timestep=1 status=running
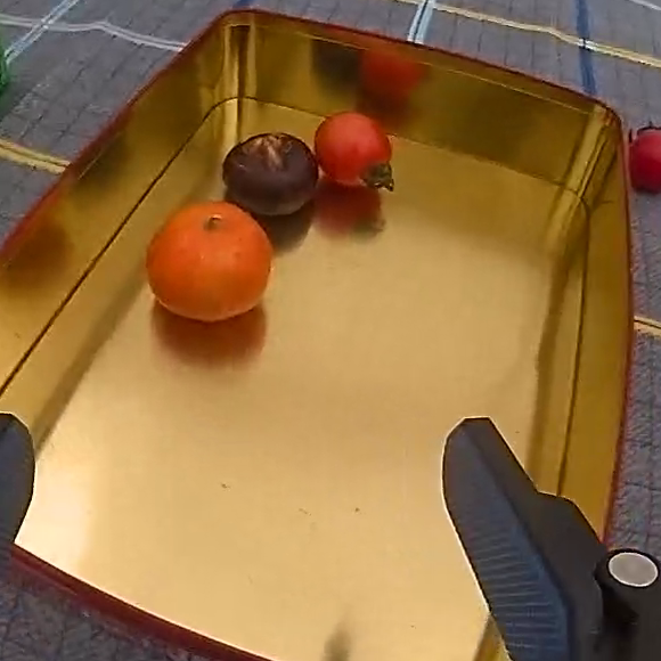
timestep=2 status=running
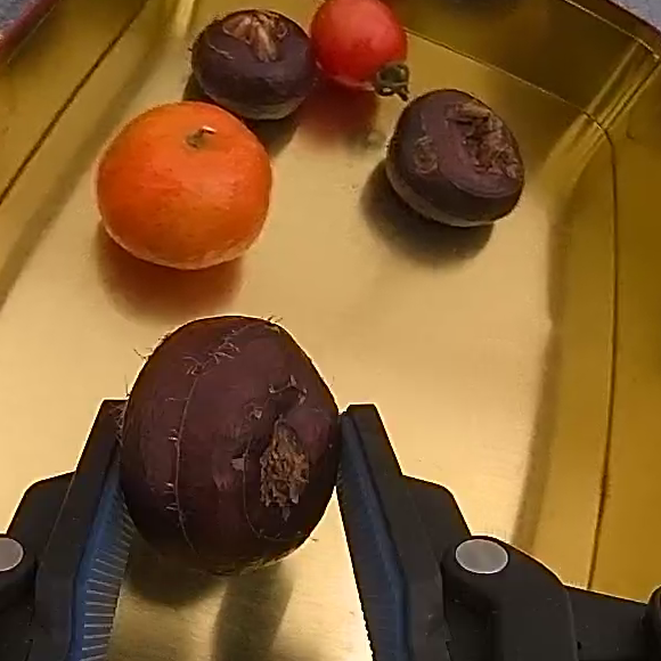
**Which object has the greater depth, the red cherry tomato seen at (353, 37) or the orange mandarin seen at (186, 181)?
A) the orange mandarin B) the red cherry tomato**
B

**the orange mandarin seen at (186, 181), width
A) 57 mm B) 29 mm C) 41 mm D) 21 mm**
C

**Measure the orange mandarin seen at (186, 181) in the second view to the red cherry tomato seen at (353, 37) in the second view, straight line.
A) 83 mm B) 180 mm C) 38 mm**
A

